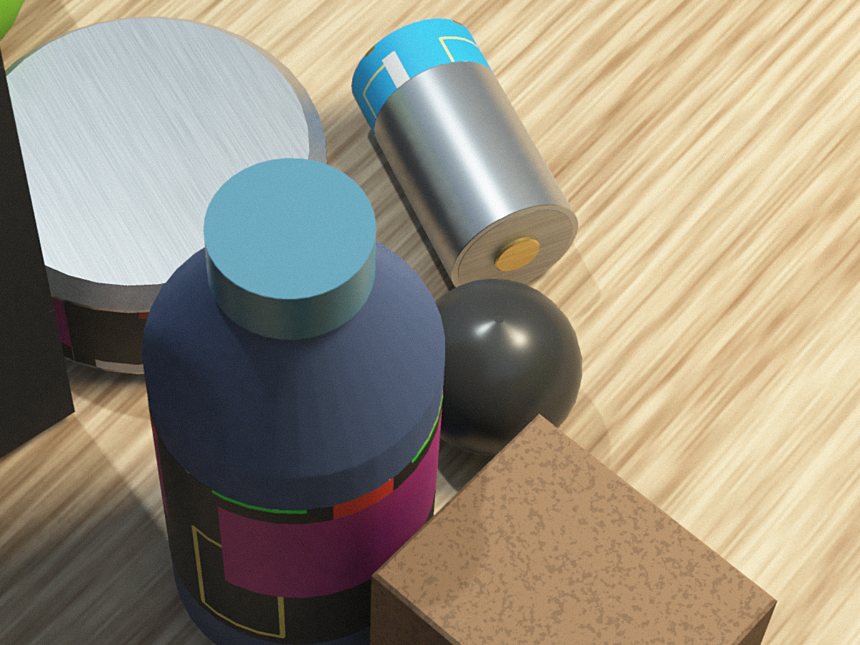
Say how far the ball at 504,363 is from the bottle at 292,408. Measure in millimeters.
90 millimetres.
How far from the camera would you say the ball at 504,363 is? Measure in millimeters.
469 millimetres.
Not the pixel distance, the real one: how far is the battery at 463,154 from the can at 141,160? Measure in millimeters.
74 millimetres.
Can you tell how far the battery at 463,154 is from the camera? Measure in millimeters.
506 millimetres.
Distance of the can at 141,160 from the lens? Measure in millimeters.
498 millimetres.
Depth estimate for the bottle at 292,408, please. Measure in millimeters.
389 millimetres.
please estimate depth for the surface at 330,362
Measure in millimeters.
387 millimetres.
